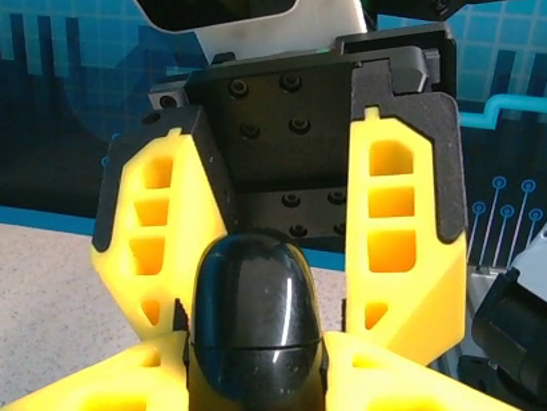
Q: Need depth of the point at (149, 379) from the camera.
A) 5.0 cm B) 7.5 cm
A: B
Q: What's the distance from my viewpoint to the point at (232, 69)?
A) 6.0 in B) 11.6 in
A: A
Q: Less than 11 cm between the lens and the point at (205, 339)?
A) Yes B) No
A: A
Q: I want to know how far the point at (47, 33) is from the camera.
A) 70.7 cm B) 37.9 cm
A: A
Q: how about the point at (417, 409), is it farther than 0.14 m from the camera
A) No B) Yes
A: A
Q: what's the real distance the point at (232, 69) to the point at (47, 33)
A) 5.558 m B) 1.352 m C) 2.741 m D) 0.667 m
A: D
